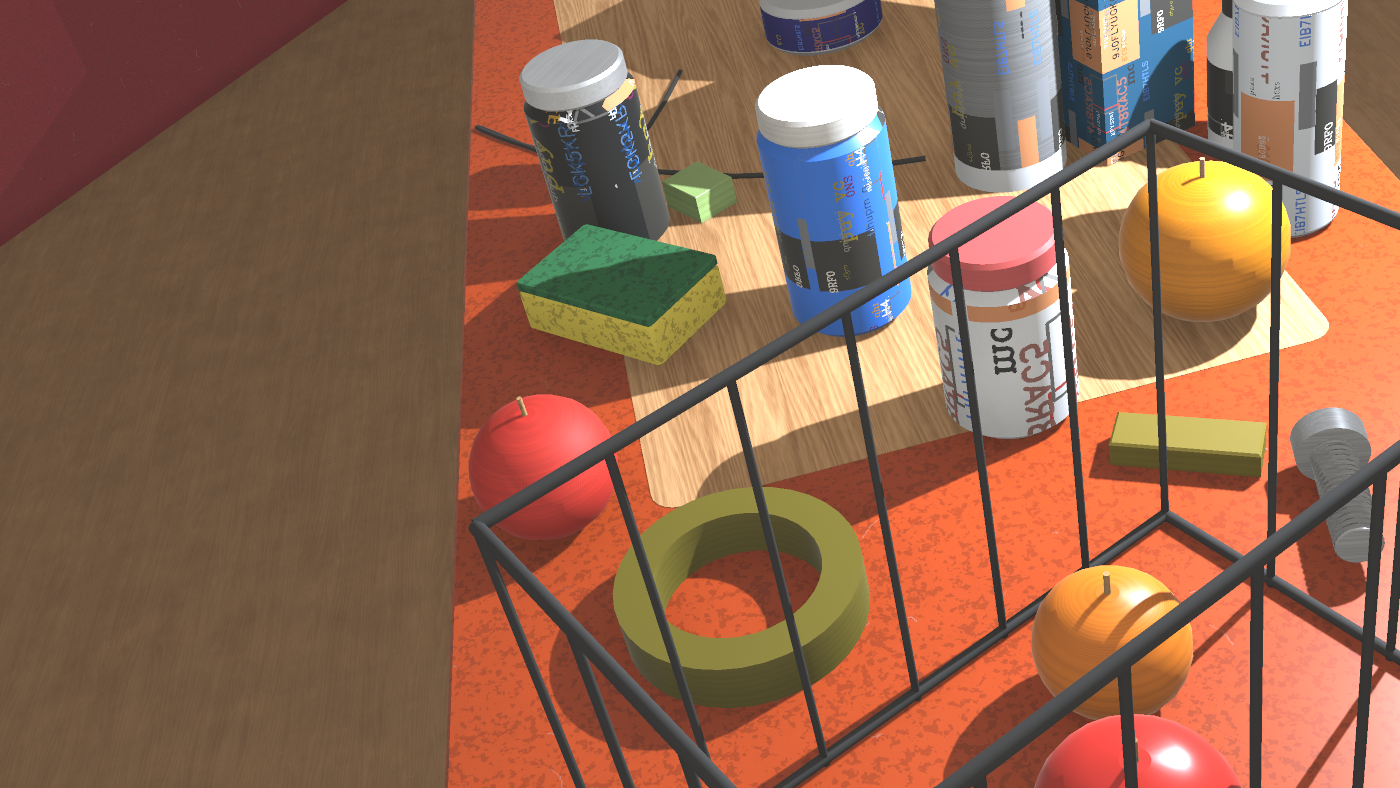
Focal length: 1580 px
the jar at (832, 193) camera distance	78.6 cm.
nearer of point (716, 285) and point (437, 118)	Point (716, 285).
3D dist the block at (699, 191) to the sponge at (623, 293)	12.6 cm.
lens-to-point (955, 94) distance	90.4 cm.
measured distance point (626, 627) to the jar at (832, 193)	24.7 cm.
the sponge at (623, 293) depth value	86.5 cm.
